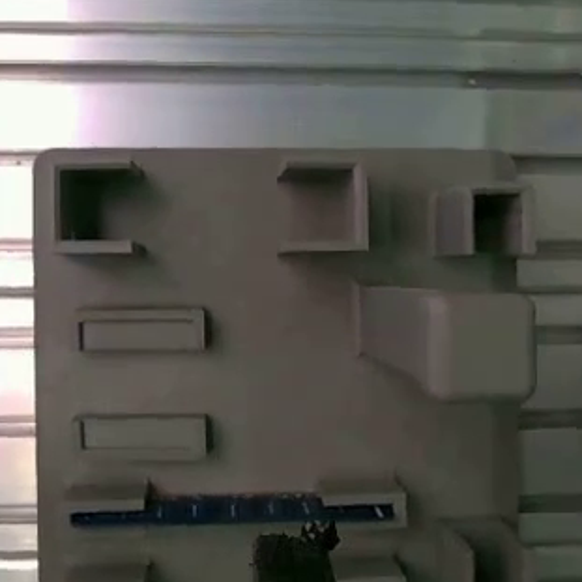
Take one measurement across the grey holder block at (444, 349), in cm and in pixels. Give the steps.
Actual span ~ 2.8 cm
Opposite edges: (443, 399), (447, 294)
Apparent span = sqrt((447 - 443)**2 + (399 - 294)**2) = 105 px
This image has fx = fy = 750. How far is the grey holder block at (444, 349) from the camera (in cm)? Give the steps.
Distance from the camera = focal length * actual span / apparent span = 750 * 2.8 / 105 = 20.0 cm
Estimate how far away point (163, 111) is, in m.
0.334
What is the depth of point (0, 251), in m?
0.334
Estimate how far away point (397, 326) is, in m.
0.247
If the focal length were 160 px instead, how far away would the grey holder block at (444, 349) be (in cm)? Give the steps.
Distance from the camera = focal length * actual span / apparent span = 160 * 2.8 / 105 = 4.3 cm
